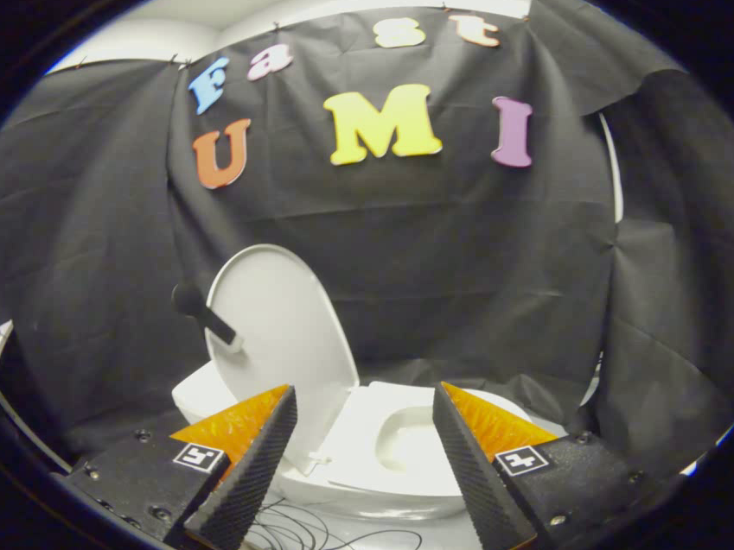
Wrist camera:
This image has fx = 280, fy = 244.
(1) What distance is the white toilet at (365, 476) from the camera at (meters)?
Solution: 0.363
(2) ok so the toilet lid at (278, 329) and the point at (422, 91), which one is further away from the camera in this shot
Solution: point at (422, 91)
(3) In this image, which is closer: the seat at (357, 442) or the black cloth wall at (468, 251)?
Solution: seat
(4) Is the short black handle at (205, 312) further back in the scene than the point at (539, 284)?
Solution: no
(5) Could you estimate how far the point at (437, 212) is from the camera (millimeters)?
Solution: 988
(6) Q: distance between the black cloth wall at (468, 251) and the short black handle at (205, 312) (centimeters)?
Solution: 92.3
